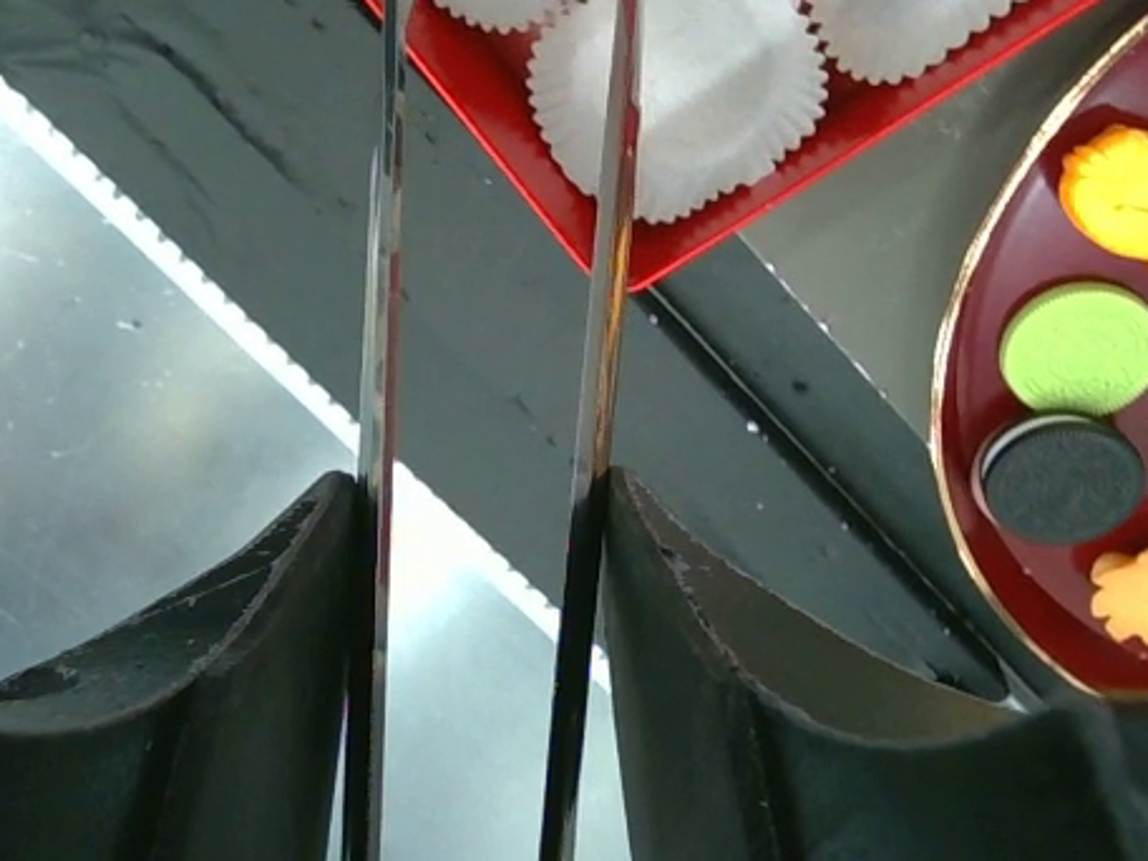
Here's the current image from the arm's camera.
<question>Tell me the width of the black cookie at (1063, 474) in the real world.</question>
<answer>4.7 cm wide.</answer>
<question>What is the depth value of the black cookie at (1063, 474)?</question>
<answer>Depth: 30.4 cm.</answer>
